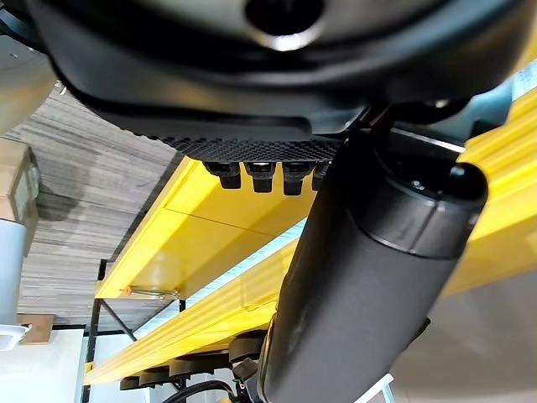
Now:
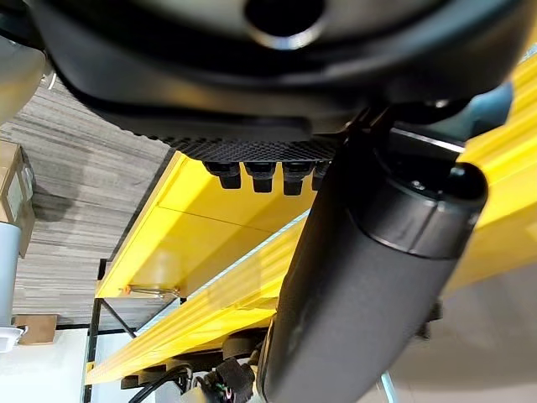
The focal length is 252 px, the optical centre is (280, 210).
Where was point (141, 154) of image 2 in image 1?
[148, 156]
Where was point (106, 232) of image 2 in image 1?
[108, 232]
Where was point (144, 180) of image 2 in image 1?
[149, 182]
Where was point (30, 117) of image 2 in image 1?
[40, 117]
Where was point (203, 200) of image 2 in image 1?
[209, 203]
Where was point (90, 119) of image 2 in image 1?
[99, 122]
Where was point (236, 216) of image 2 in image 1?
[239, 219]
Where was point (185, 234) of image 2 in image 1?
[188, 236]
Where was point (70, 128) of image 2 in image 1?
[79, 129]
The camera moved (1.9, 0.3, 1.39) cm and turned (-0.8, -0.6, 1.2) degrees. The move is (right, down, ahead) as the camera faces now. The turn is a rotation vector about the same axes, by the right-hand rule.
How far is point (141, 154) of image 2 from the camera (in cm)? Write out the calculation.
Same point in image 1: (148, 156)
Lens distortion: small
With the camera's turn undone = (148, 156) rotated by (0.8, 0.6, -1.2) degrees = (150, 155)
Disparity in x = 150 - 141 = 9 px, too small to triangulate
Depth by eye ~ 77.3 cm
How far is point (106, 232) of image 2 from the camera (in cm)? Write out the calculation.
Same point in image 1: (108, 232)
Lens distortion: small
With the camera's turn undone = (108, 232) rotated by (0.8, 0.6, -1.2) degrees = (113, 232)
Disparity in x = 113 - 106 = 7 px, too small to triangulate
Depth by eye ~ 104.7 cm
